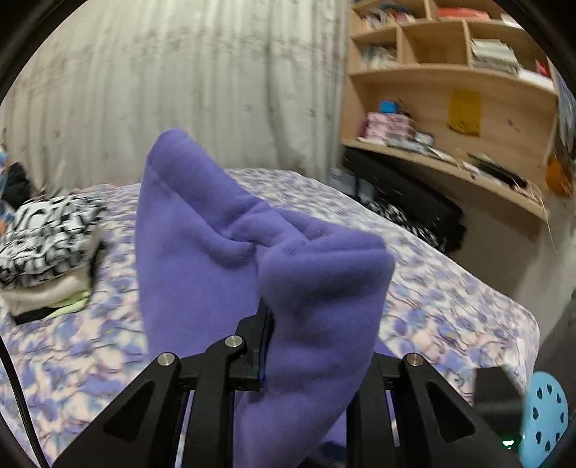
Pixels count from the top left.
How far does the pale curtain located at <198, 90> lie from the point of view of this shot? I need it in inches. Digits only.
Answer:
37.9
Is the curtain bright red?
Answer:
No, it's pale grey-white.
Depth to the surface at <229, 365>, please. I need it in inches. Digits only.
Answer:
2.6
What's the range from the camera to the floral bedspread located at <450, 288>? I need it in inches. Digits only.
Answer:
15.9
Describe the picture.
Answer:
A black gripper lifts a purple cloth above a bed with a floral cover, with a pale curtain behind and wooden shelves on the right.
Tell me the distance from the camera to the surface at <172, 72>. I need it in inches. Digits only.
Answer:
33.2
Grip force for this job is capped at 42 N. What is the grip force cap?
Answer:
42 N
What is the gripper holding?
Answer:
The gripper is holding up a piece of purple fabric.
